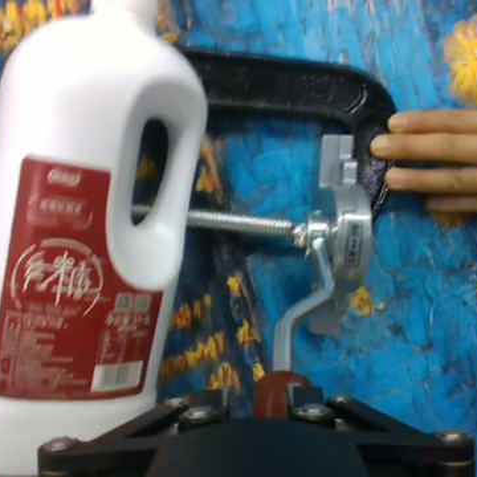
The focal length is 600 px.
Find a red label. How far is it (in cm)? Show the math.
Location: (76, 323)
Edge pixels: (65, 399), (100, 171)
Span in the image = sqrt((100 - 65)**2 + (399 - 171)**2) = 231 px
Actual span ~ 13.0 cm
Depth = focal length * actual span / span in the image = 600 * 13.0 / 231 = 33.8 cm
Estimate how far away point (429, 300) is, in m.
0.469
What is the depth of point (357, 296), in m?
0.462
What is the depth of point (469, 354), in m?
0.474
